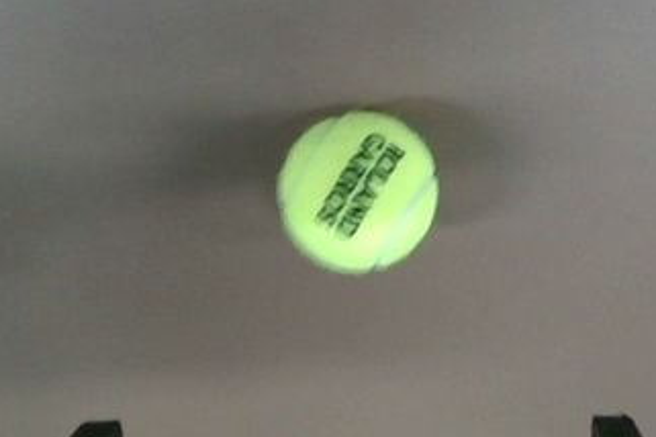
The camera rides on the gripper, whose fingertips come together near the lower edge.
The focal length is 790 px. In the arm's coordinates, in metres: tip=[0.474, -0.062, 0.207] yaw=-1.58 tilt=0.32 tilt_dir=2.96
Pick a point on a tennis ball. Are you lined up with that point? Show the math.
Tennis ball: at (358, 184)
Where the gripper would land: (409, 75)
Error right in the picture ~ -0.019 m
Error up in the picture ~ -0.027 m
Picture right, in the arm's axes = (cos(yaw), sin(yaw)) = (cos(-1.58), sin(-1.58)) = (-0.009, -1.000)
Picture up, in the arm's axes = (-sin(yaw), cos(yaw)) = (1.000, -0.009)
Move = error right * picture right + error up * picture up = -0.019 * (-0.009, -1.000) + (-0.027) * (1.000, -0.009) = (-0.027, 0.019) m
Goal = tip + move = (0.474, -0.062) + (-0.027, 0.019) = (0.447, -0.043) m
Distance to move = sqrt((-0.027)**2 + 0.019**2) = 0.033 m
Lined up (within 0.02 m)? 0.033 >= 0.02, so no
